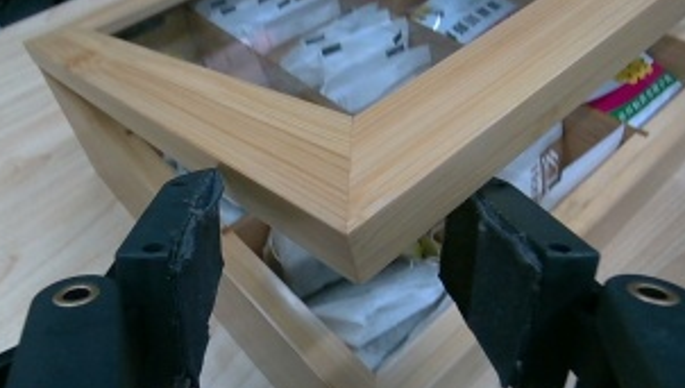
is the lid at (352, 164) behind the box at (318, 366) depth-wise
Write 1 for yes and 0 for no.
Answer:
0
Depth to the spot at pixel (438, 57), please. Report lengths in cm.
Answer:
23.5 centimetres.
Less than 10 centimetres between the lens and the spot at pixel (320, 375)? Write 1 for yes and 0 for no.
Answer:
0
How far away from the viewer does the spot at pixel (427, 39) sit? Report lengths in cm.
Answer:
24.2 centimetres.
Please determine whether the spot at pixel (12, 159) is closer to the camera than the spot at pixel (379, 41). Write 1 for yes and 0 for no.
Answer:
0
Estimate the real-world distance between the lid at (352, 164) and the spot at pixel (427, 39). Report lengths in cm.
Answer:
16.5 centimetres.
